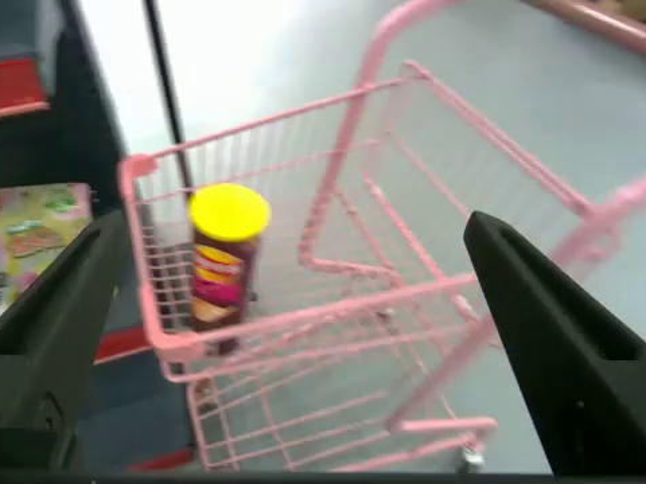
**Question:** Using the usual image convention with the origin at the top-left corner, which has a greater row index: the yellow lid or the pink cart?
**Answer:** the pink cart

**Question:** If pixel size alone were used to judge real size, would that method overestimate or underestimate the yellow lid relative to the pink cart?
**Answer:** overestimate

